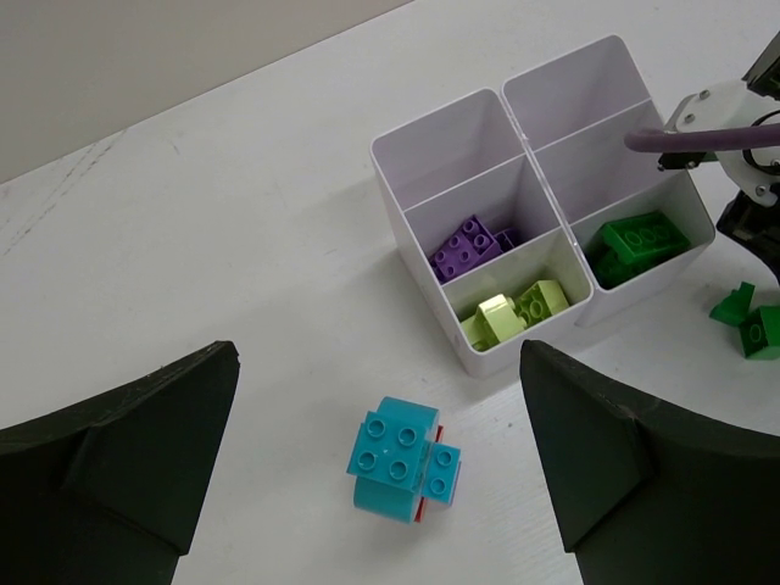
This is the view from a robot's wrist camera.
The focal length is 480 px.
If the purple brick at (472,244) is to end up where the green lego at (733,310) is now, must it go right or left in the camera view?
right
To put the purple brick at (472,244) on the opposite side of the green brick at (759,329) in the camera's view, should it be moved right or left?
right
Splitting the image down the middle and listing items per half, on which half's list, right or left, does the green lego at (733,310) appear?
right
